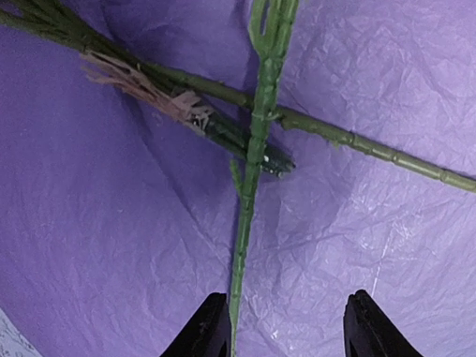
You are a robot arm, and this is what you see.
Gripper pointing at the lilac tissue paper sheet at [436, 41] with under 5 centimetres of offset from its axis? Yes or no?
no
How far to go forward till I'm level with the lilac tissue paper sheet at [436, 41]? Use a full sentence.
The forward offset of the lilac tissue paper sheet at [436, 41] from the gripper's fingertips along the approach axis is 39 millimetres.
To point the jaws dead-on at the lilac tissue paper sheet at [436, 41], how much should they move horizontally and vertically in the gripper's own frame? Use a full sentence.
The sideways and vertical offset from the gripper's axis to the lilac tissue paper sheet at [436, 41] is 51 millimetres right and 77 millimetres up.
